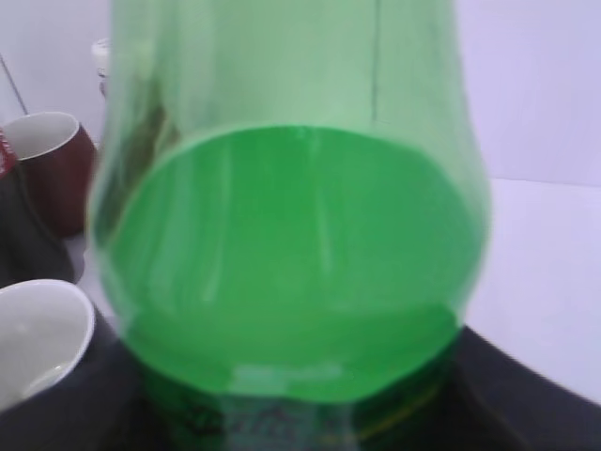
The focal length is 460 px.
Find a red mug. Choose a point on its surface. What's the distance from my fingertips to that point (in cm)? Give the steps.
Where the fingertips would meet: at (298, 305), depth ≈ 12.1 cm
Red mug: at (54, 150), depth ≈ 34.4 cm
Forward = object depth - fingertip depth = 34.4 - 12.1 = 22.3 cm
Right of the fingertips ≈ -18.2 cm
Down from the fingertips ≈ -6.8 cm
Distance = √(forward² + right² + down²) = √(22.3² + (-18.2)² + (-6.8)²) = 29.6 cm
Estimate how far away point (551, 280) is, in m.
0.334
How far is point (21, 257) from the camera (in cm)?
31.5
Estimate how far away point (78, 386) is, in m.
0.070
